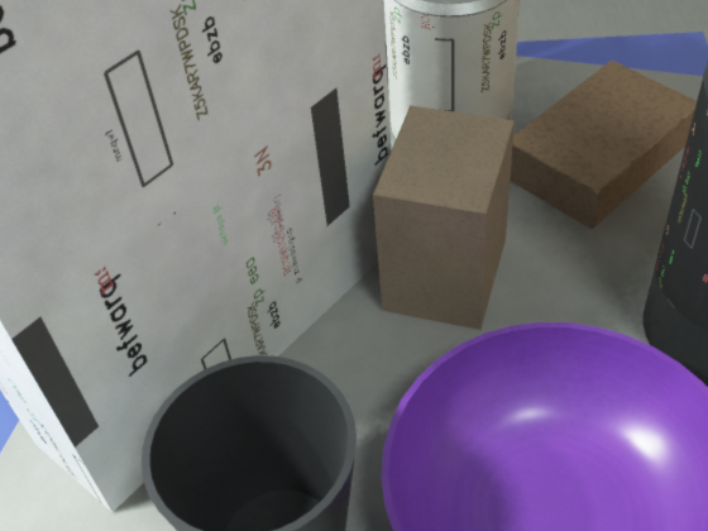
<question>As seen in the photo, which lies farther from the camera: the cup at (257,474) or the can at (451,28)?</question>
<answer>can</answer>
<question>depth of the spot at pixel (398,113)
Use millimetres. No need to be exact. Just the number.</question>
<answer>550</answer>
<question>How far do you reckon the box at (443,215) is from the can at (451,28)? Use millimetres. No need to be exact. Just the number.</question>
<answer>118</answer>
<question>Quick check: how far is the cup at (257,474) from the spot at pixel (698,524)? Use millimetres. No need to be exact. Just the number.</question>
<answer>188</answer>
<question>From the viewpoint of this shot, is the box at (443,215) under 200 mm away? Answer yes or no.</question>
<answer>no</answer>
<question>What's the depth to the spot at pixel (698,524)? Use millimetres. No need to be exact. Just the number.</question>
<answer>383</answer>
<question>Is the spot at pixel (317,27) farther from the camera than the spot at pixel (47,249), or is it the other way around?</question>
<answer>spot at pixel (317,27)</answer>
